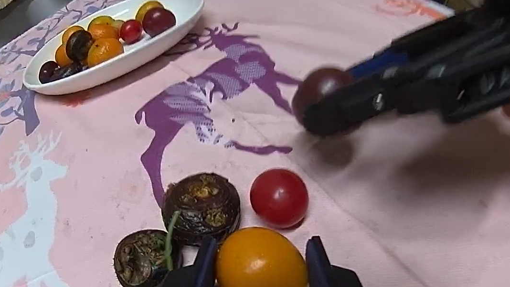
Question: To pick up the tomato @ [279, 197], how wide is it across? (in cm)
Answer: 3.1 cm

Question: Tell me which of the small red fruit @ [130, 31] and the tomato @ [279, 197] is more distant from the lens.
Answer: the small red fruit

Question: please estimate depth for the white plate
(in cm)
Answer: 35.1 cm

